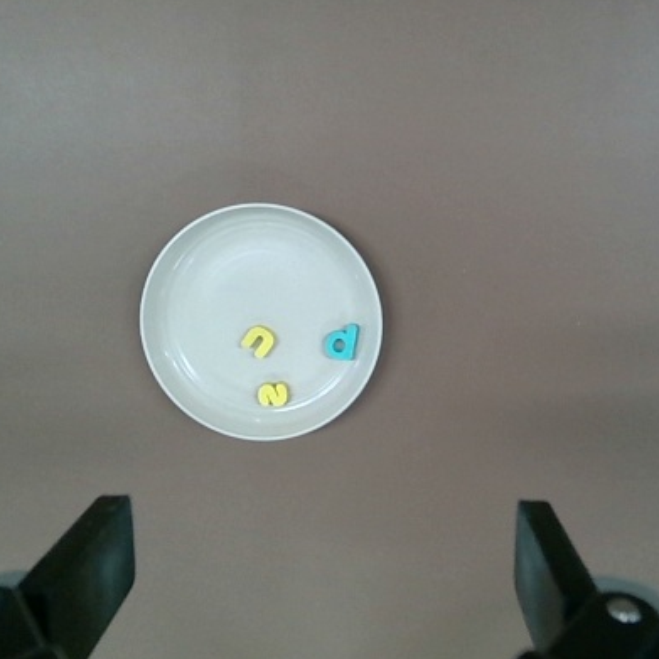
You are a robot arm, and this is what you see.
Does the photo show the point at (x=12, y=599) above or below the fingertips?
Below.
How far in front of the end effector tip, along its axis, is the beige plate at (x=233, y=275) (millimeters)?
About 387 millimeters.
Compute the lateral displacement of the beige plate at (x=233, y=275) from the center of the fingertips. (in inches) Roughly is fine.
Left: 4 inches.
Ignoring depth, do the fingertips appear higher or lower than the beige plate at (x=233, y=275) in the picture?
Lower.
